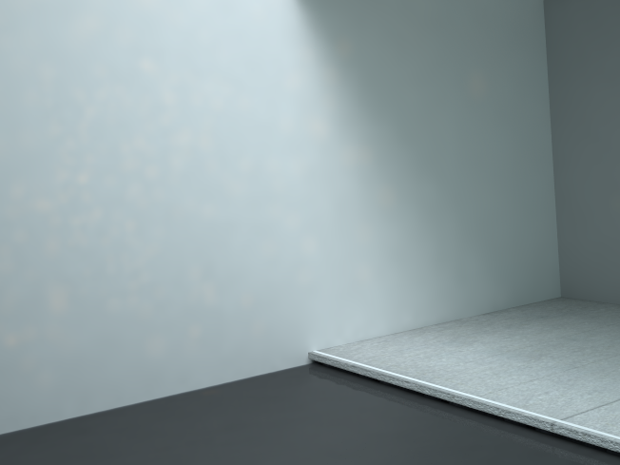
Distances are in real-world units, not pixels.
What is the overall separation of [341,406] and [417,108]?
1946 mm

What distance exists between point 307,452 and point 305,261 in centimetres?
147

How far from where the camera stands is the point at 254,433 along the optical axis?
3.50 m

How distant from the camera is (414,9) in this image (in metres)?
4.87

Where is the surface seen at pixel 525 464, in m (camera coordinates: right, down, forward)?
(0.74, 0.79, 2.93)

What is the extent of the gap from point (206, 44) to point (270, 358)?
1643mm

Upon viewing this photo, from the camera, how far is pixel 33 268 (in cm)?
379

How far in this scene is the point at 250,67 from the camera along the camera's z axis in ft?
14.1

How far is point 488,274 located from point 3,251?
2.89 m

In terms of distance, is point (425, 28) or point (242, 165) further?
point (425, 28)

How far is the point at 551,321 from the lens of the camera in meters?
4.88

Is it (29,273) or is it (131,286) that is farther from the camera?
(131,286)

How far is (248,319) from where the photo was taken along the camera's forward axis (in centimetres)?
437

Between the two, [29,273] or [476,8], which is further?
[476,8]

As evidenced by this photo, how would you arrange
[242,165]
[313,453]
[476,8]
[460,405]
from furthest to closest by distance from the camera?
[476,8] > [242,165] > [460,405] > [313,453]

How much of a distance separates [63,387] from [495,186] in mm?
2834

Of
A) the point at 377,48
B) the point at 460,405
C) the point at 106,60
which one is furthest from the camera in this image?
the point at 377,48

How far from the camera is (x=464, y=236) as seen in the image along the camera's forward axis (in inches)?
203

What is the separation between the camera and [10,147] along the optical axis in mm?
3713

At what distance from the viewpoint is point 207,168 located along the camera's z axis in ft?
13.8

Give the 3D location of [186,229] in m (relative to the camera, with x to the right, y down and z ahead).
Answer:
(-0.60, -0.02, 4.17)

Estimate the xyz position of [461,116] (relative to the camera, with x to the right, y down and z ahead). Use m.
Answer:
(0.93, -0.71, 5.10)

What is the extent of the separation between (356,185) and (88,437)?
1.94 metres
